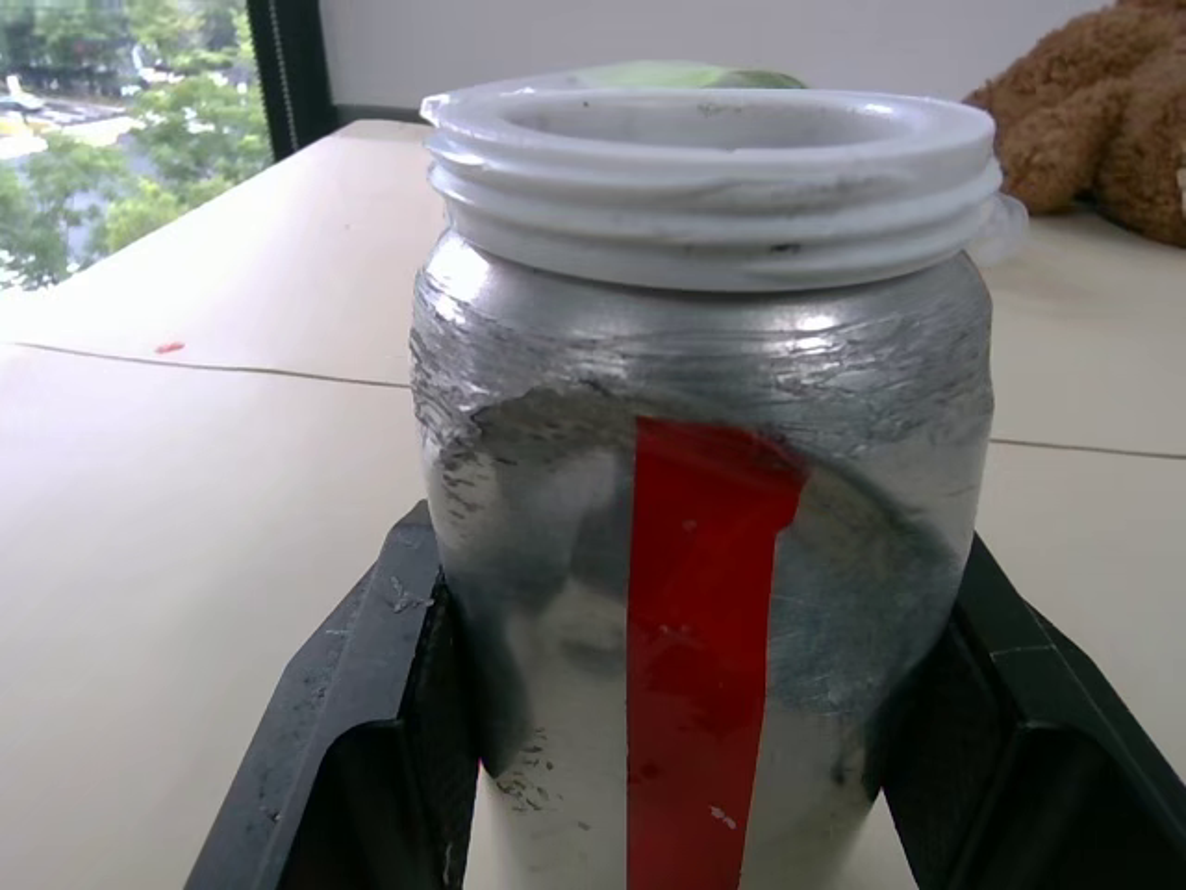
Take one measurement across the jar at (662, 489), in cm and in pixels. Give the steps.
True size ≈ 4.7 cm
Edges: (428, 489), (977, 489)
Size in pixels = 977 - 428 = 549 px
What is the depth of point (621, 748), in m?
0.064
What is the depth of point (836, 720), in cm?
6.2
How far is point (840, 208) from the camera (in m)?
0.051
